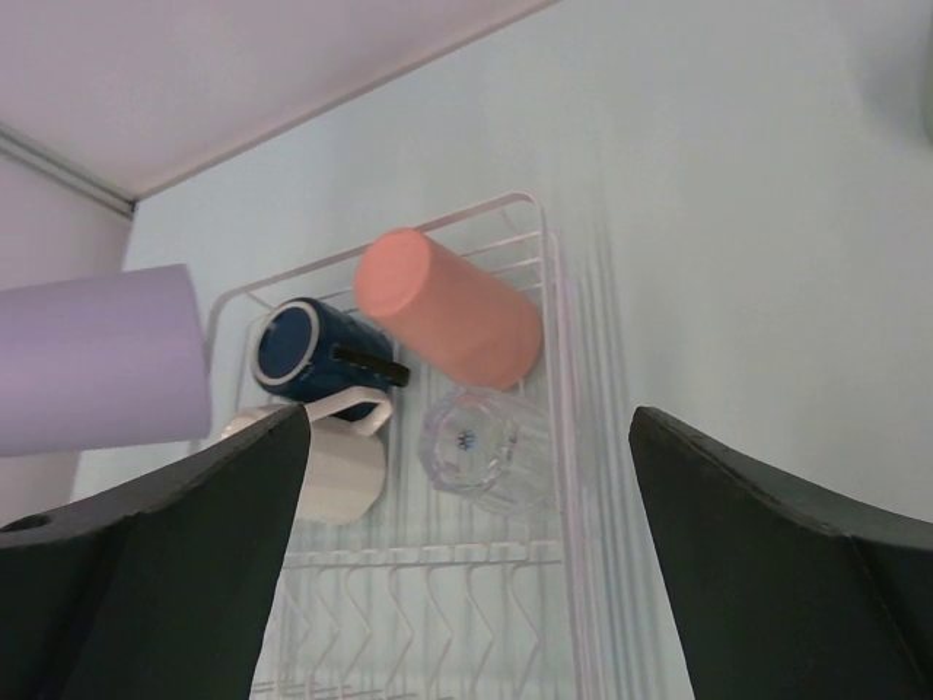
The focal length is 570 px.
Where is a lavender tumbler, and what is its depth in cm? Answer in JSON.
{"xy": [102, 353], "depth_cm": 23.4}
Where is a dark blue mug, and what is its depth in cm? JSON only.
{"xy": [312, 350], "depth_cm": 42.4}
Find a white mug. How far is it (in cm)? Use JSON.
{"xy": [344, 474], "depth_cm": 42.4}
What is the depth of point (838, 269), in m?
0.358
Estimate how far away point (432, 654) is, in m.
0.417
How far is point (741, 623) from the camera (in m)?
0.090
